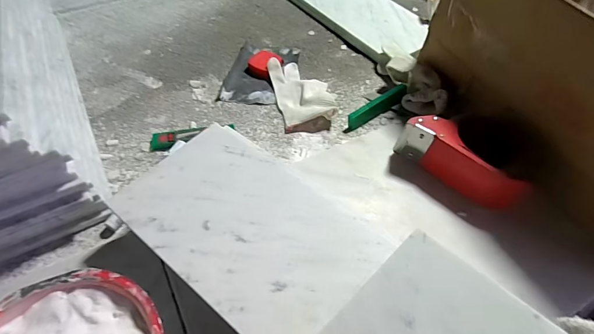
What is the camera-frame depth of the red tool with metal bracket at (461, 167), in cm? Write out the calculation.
Opposite edges: (405, 124), (521, 198)
Actual size parallel to the image plane: about 17.2 cm
Apparent size = sqrt((521 - 405)^2 + (198 - 124)^2) = 138 px
Focal length: about 350 px
Depth = focal length * actual size / apparent size = 350 * 17.2 / 138 = 43.6 cm
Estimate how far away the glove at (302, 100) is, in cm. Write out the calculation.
Opposite edges: (294, 62), (294, 132)
Actual size parallel to the image plane: about 11.2 cm
Apparent size = 132 - 62 = 70 px
Depth = focal length * actual size / apparent size = 350 * 11.2 / 70 = 56.0 cm
